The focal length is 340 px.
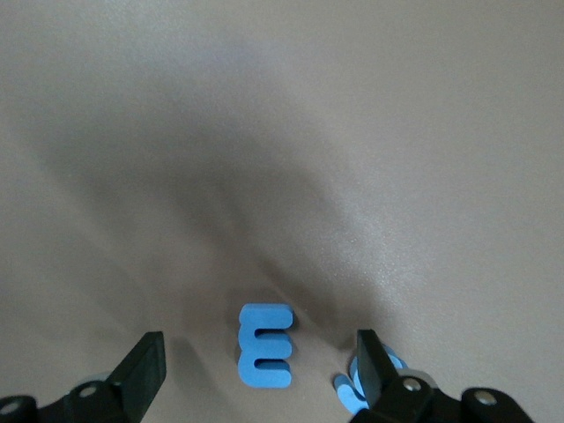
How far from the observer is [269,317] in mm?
151

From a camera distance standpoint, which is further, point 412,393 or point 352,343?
point 352,343

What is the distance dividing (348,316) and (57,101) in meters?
0.16

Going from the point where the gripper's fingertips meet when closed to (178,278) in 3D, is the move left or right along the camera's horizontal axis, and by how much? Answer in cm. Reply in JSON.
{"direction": "left", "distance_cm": 3.7}

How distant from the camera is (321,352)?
0.515 feet

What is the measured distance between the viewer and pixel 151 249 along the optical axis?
0.15 meters

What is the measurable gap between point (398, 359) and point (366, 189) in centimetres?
7.9

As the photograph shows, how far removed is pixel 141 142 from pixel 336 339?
12.5cm

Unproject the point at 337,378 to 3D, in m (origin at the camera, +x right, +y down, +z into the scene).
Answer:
(0.025, 0.077, 0.157)

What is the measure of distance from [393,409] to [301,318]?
68mm

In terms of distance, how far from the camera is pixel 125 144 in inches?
5.92

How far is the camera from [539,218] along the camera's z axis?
156 mm

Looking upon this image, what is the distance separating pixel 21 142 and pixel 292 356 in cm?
15.5

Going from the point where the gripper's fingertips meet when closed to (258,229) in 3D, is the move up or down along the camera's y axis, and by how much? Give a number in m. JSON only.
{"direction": "up", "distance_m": 0.052}

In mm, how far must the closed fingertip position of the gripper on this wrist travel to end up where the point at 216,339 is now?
22

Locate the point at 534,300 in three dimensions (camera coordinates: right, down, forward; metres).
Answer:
(0.117, 0.041, 0.158)

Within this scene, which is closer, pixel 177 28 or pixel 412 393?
pixel 412 393

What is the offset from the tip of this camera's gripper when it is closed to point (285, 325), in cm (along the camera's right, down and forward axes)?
(1.1, -1.0, -1.3)

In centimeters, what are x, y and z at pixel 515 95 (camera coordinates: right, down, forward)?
(10.5, -5.3, 15.3)

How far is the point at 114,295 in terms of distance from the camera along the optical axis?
0.15m

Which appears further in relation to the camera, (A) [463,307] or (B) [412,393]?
(A) [463,307]

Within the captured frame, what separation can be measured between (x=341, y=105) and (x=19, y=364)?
0.19 m

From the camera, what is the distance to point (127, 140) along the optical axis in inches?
5.92

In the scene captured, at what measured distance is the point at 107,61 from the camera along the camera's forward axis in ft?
0.49

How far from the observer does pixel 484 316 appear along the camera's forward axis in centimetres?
15.8
